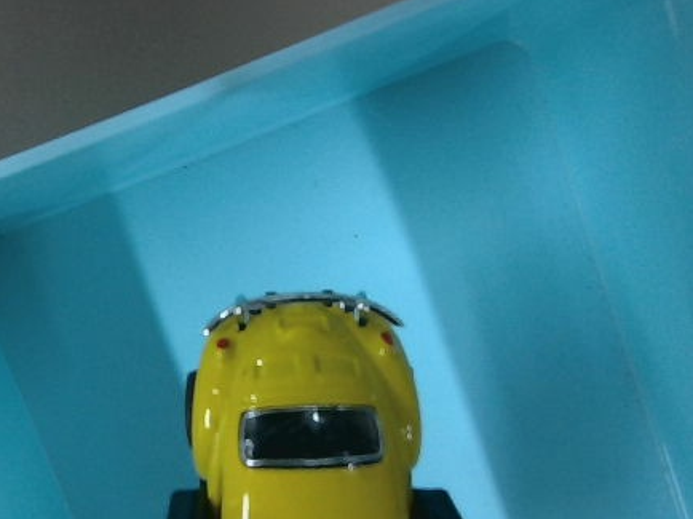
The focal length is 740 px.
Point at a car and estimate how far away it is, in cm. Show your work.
Position in the image: (302, 395)
Endpoints: (197, 470), (411, 470)
Apparent span = 411 - 197 = 214 px
Real span ≈ 4.3 cm
Depth = focal length * real span / apparent span = 740 * 4.3 / 214 = 14.9 cm
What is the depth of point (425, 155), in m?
0.27
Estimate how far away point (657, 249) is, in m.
0.23
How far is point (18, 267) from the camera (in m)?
0.28
